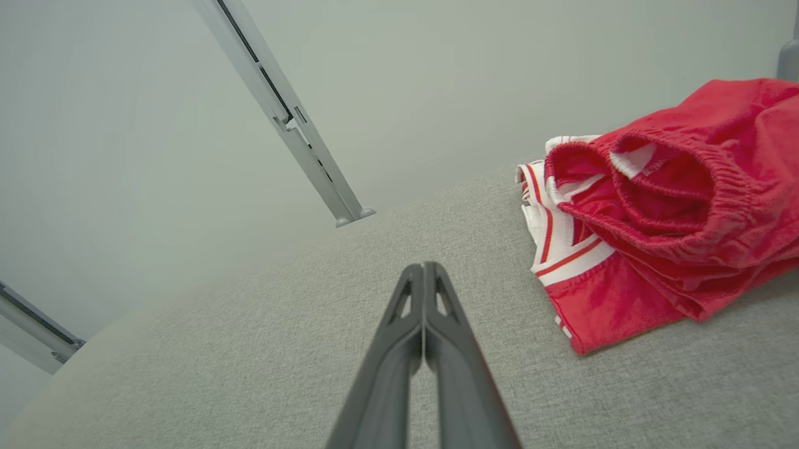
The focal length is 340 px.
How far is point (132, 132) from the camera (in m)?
0.708
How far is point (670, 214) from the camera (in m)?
0.193
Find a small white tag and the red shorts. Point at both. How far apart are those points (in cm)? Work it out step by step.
Small white tag: at (631, 162), depth ≈ 19.0 cm
Red shorts: at (761, 136), depth ≈ 16.6 cm
Offset in the image plane ≈ 5.6 cm
Depth offset = 19.0 - 16.6 = 2.4 cm
Total distance = √(offset in the image plane² + depth offset²) = √(5.6² + 2.4²) = 6.1 cm
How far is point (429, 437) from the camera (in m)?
0.188
